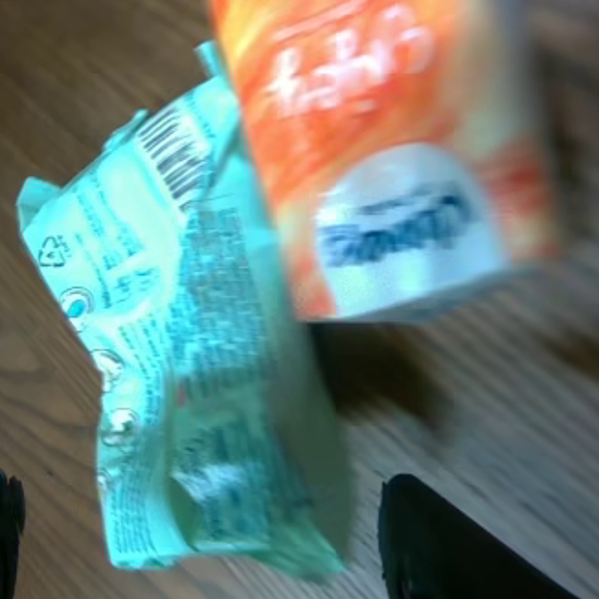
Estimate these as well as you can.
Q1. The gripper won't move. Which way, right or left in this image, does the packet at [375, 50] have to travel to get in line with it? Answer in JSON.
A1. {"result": "left"}

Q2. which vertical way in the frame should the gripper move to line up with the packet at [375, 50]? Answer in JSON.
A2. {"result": "up"}

